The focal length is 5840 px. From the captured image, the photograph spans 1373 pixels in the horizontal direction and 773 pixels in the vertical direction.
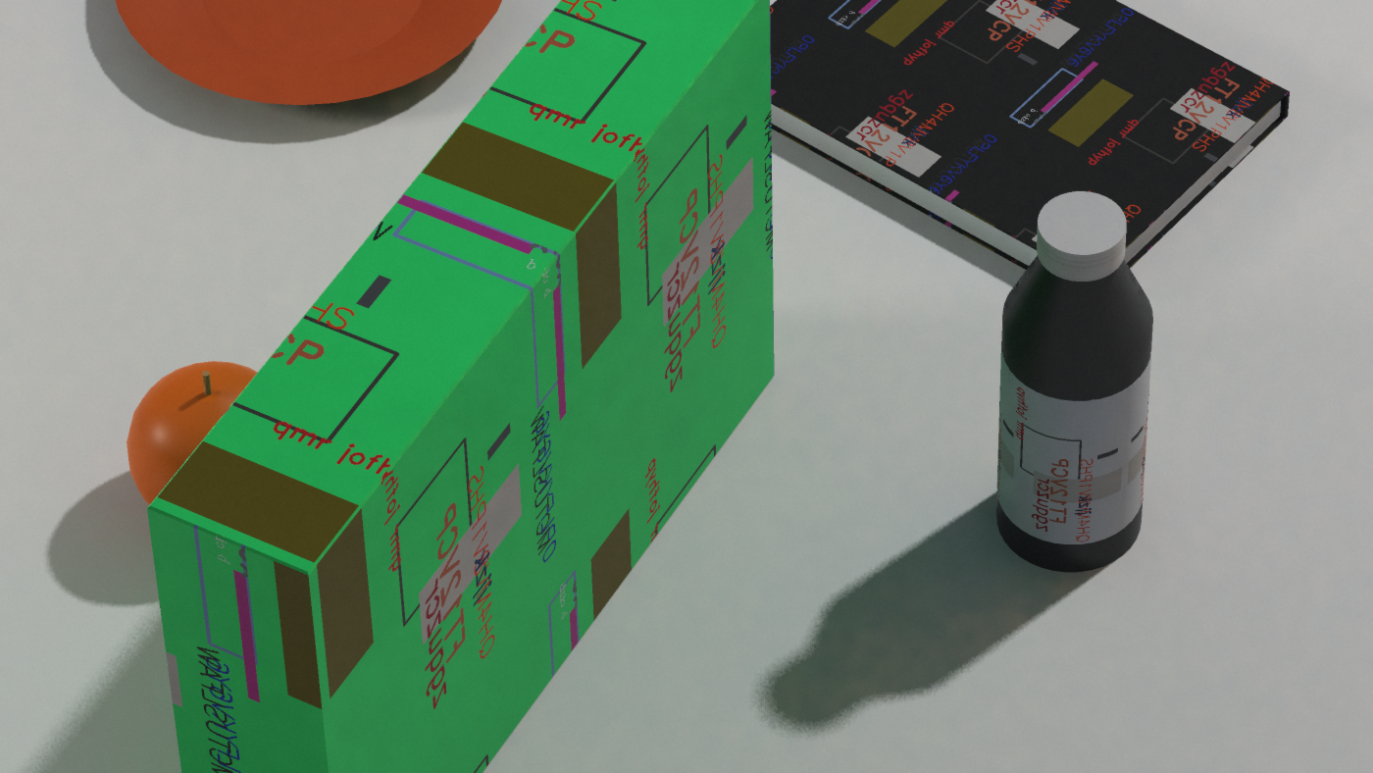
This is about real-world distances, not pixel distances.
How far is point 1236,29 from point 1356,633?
305 millimetres

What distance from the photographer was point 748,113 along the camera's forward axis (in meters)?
2.012

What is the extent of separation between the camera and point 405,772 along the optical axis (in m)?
1.943

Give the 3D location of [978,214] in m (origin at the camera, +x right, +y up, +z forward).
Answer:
(0.108, 0.064, 2.166)

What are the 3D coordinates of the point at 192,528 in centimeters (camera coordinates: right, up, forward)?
(-15.4, -4.4, 182.6)

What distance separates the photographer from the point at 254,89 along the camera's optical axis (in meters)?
2.218

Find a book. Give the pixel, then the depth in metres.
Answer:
(1015,109), 2.203 metres

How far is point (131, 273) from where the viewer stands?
2173mm

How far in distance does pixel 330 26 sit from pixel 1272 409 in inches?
15.91

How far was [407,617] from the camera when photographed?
6.222ft

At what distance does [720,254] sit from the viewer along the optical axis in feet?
6.681

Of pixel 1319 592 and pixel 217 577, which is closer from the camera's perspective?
pixel 217 577

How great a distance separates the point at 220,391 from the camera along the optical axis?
205.4cm

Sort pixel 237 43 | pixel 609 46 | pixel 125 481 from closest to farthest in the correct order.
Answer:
pixel 609 46 < pixel 125 481 < pixel 237 43

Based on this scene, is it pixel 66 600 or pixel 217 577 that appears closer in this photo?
pixel 217 577

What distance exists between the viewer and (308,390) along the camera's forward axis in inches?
73.36

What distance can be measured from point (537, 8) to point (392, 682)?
437mm

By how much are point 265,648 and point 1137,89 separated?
50.7cm
